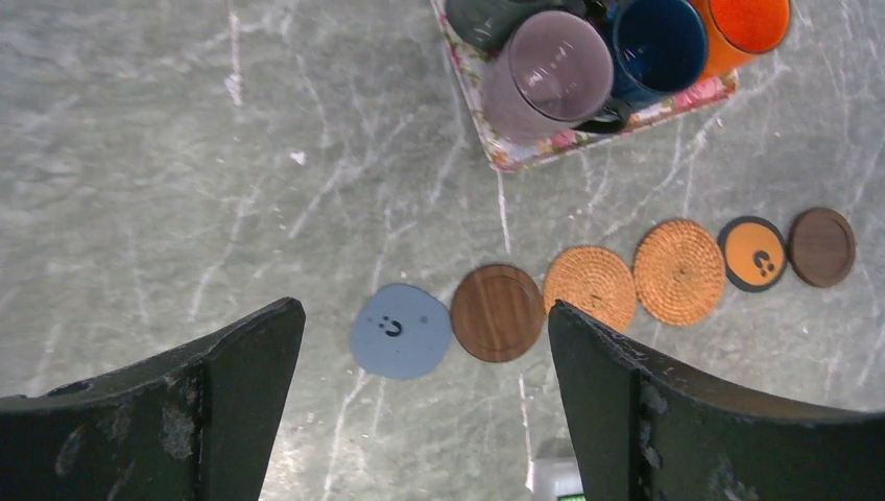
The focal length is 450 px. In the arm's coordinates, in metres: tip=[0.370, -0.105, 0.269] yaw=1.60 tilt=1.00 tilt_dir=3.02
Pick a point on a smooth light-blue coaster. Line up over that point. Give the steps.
Smooth light-blue coaster: at (401, 333)
Spot straight below the gripper: (368, 299)
Gap right in the picture ≈ 0.029 m
Gap up in the picture ≈ -0.030 m
Picture right, in the arm's axes = (cos(yaw), sin(yaw)) = (cos(1.60), sin(1.60)) = (-0.029, 1.000)
Picture up, in the arm's axes = (-sin(yaw), cos(yaw)) = (-1.000, -0.029)
Move = gap right × picture right + gap up × picture up = 0.029 × (-0.029, 1.000) + (-0.030) × (-1.000, -0.029) = (0.029, 0.030) m
New position = tip + move = (0.370, -0.105) + (0.029, 0.030) = (0.399, -0.075) m
Distance to move = √(0.029² + 0.030²) = 0.042 m
Lined up already (within 0.02 m)? 0.042 ≥ 0.02, so no
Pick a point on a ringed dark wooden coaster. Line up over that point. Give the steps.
Ringed dark wooden coaster: at (496, 308)
Spot straight below the gripper: (368, 299)
Gap right in the picture ≈ 0.116 m
Gap up in the picture ≈ -0.007 m
Picture right, in the arm's axes = (cos(yaw), sin(yaw)) = (cos(1.60), sin(1.60)) = (-0.029, 1.000)
Picture up, in the arm's axes = (-sin(yaw), cos(yaw)) = (-1.000, -0.029)
Move = gap right × picture right + gap up × picture up = 0.116 × (-0.029, 1.000) + (-0.007) × (-1.000, -0.029) = (0.004, 0.116) m
New position = tip + move = (0.370, -0.105) + (0.004, 0.116) = (0.374, 0.011) m
Distance to move = √(0.004² + 0.116²) = 0.116 m
Lined up already (within 0.02 m)? 0.116 ≥ 0.02, so no
